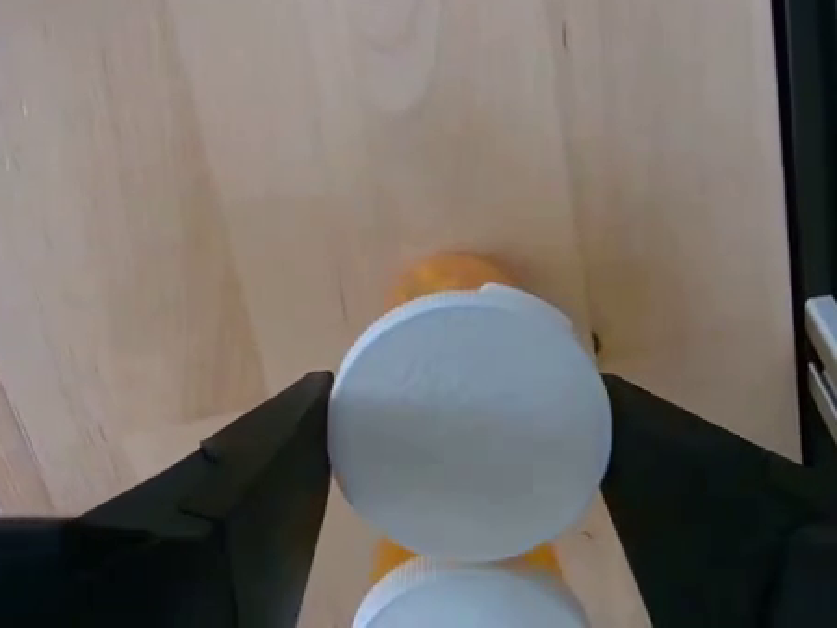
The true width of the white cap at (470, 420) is 0.041 metres.
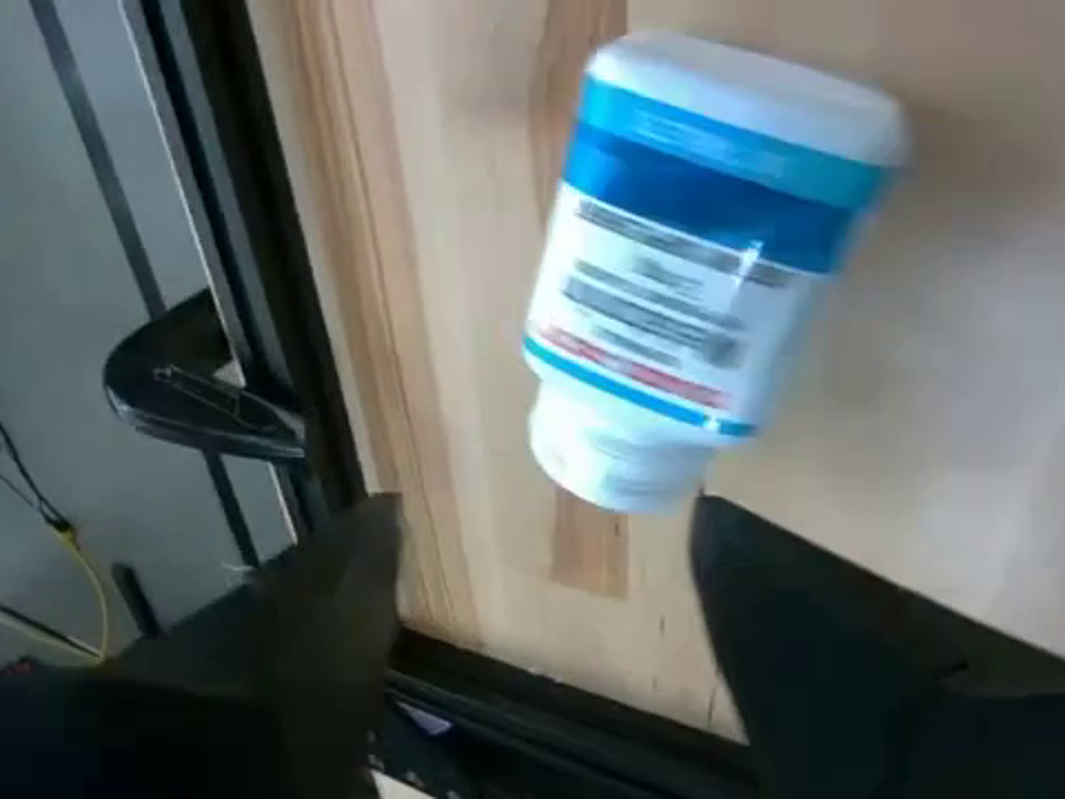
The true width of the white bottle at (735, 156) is 0.047 metres.
